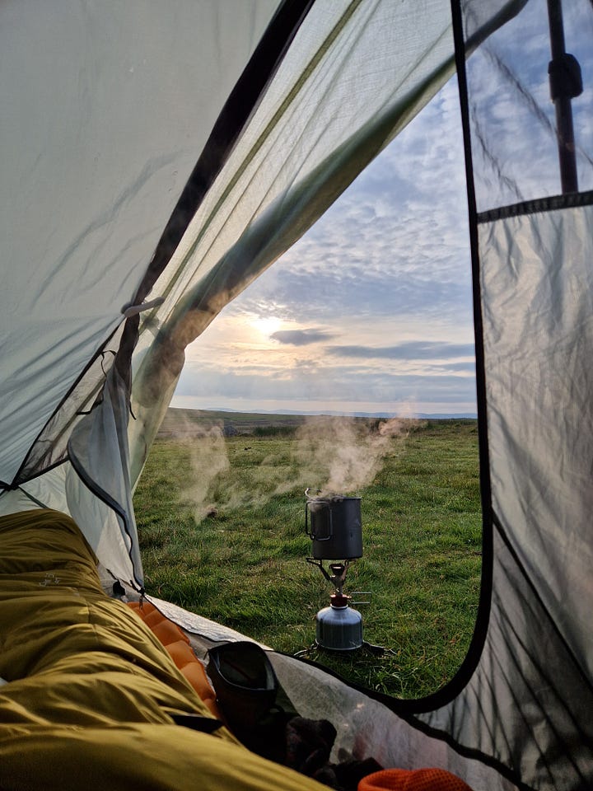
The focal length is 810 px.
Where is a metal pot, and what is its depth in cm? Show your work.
Pixel: (334, 526)
Edges: (326, 497), (344, 559)
Size in the image = sqrt((344 - 326)^2 + (559 - 497)^2) = 65 px
Physical size ≈ 12.0 cm
Depth = focal length * physical size / size in the image = 810 * 12.0 / 65 = 149.5 cm
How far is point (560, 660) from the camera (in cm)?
99.0
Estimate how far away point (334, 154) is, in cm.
123.5
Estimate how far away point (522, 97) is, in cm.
102.1
